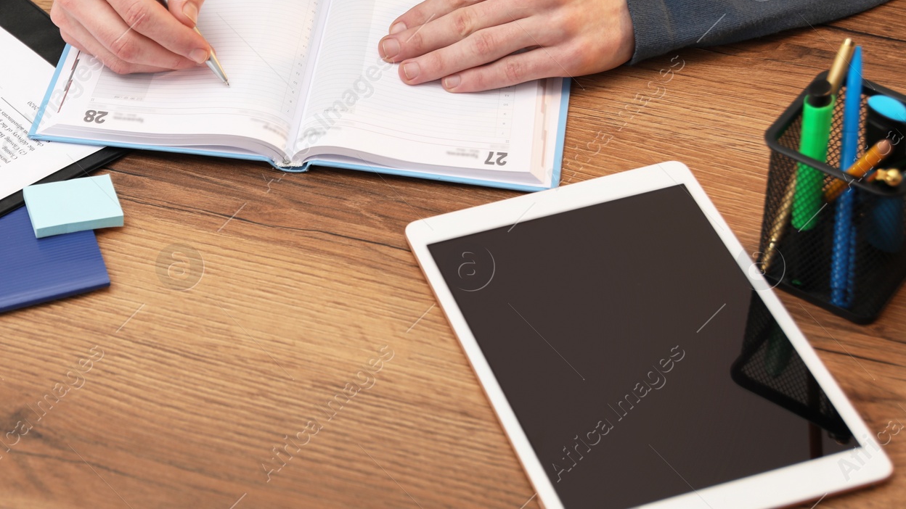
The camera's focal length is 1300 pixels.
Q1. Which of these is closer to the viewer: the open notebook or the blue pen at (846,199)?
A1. The blue pen.

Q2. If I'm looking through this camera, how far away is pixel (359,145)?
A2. 0.713 m.

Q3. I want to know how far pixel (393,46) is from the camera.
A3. 0.758 m.

